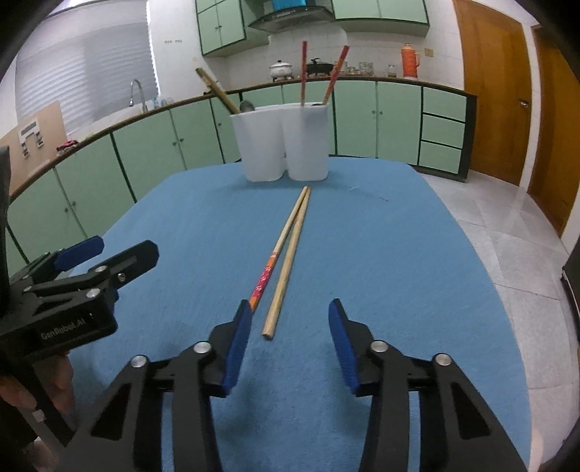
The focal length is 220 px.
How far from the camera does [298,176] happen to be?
1.144 feet

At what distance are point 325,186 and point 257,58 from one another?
8.924ft

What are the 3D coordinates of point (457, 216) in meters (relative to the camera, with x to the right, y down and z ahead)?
(1.020, -0.186, 1.072)

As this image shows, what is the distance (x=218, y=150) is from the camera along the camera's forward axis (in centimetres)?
180.9

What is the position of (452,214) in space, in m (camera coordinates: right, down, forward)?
(1.000, -0.201, 1.097)

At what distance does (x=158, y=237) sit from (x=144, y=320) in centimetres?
14.6

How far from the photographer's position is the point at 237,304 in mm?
176

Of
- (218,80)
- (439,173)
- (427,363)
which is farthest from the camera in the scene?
(218,80)

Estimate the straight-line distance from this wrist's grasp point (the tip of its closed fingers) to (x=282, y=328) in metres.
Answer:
0.034

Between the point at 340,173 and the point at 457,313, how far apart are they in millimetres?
297

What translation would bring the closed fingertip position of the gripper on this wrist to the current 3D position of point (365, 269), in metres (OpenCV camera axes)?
(0.066, -0.017, 0.061)

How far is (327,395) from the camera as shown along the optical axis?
112 millimetres

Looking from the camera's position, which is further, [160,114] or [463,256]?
[160,114]

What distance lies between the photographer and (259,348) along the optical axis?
5.64 inches

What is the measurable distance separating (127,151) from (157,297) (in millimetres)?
1444

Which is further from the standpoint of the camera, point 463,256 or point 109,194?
point 109,194

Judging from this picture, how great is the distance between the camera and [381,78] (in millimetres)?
1248

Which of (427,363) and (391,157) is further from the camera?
(391,157)

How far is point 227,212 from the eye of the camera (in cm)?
29.9

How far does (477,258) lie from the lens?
177 millimetres

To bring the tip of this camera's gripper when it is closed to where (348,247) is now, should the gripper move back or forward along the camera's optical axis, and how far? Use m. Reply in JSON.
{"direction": "forward", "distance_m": 0.086}

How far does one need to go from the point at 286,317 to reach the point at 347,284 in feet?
0.187

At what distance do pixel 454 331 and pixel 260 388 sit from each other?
0.145 metres

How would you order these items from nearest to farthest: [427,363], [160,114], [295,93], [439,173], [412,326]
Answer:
[427,363] < [412,326] < [160,114] < [439,173] < [295,93]

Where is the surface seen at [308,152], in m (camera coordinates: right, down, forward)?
(0.028, -0.143, 0.315)

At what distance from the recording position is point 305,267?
0.201 metres

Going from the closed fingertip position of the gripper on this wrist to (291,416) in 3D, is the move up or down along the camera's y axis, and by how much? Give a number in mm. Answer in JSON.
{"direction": "down", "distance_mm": 62}
